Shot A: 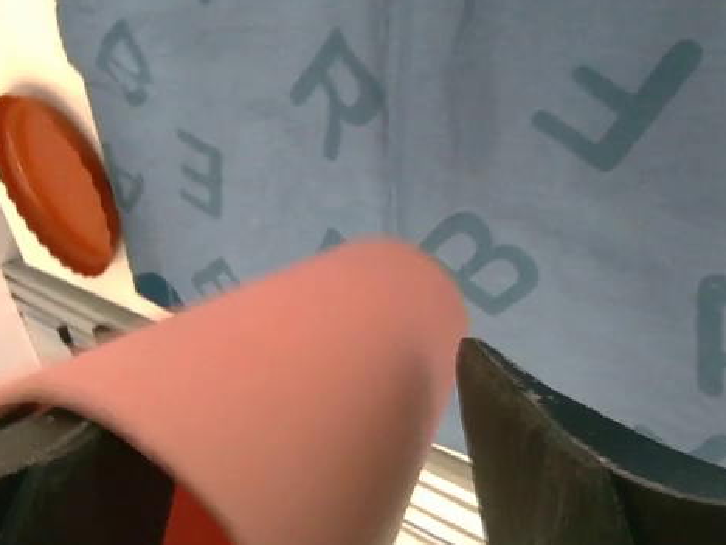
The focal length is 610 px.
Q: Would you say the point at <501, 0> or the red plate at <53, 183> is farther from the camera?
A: The red plate at <53, 183>.
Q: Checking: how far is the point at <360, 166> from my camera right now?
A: 317 mm.
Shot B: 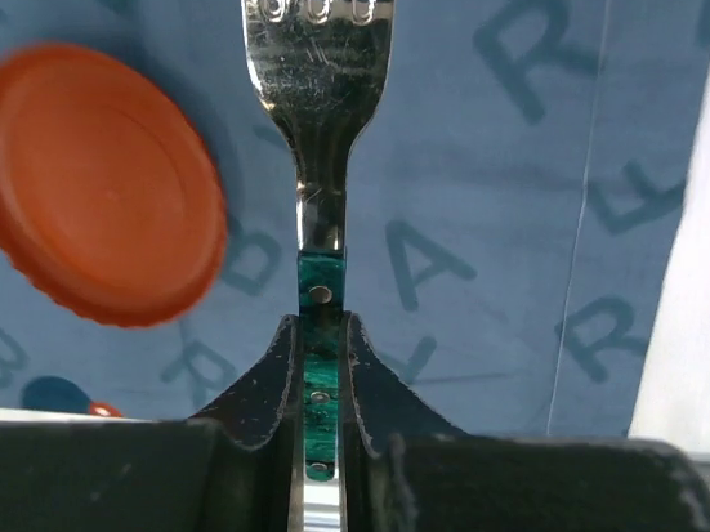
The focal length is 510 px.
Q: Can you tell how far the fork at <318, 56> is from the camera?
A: 100 mm.
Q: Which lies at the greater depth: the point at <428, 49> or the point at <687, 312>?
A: The point at <687, 312>.
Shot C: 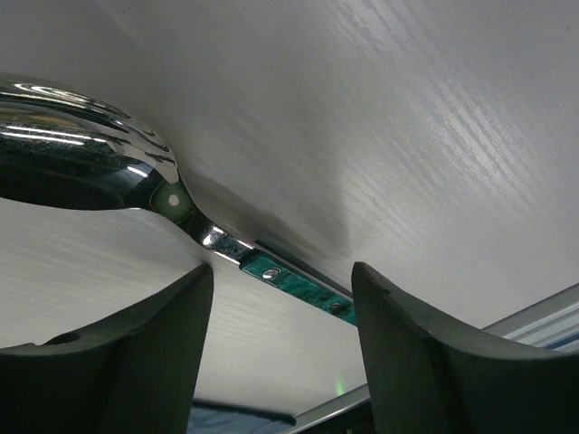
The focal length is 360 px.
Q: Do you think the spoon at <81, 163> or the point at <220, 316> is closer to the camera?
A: The spoon at <81, 163>.
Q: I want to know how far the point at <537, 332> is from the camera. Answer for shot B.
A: 316 mm.
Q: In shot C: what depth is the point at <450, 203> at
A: 142 mm.
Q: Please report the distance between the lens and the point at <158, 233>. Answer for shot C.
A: 128 mm.
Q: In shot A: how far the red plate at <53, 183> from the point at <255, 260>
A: 258 mm.
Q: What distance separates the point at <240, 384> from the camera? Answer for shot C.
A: 240 mm.
